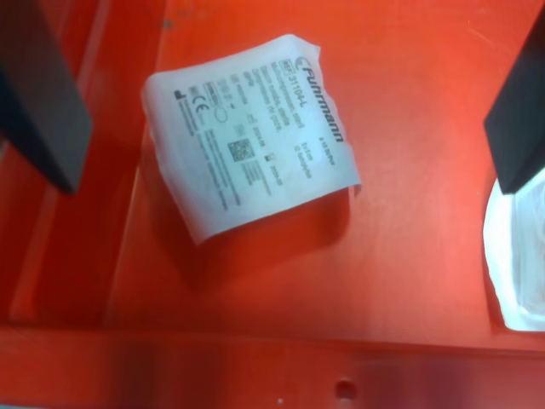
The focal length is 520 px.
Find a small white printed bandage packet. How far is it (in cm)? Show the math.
Location: (249, 133)
Endpoints: (158, 164), (335, 106)
Size in pixels = √((335 - 158)² + (164 - 106)²) = 186 px
Real size ≈ 7.3 cm
Distance = focal length × real size / size in pixels = 520 × 7.3 / 186 = 20.4 cm
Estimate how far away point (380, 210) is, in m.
0.21
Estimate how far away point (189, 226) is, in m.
0.18
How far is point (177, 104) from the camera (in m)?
0.20
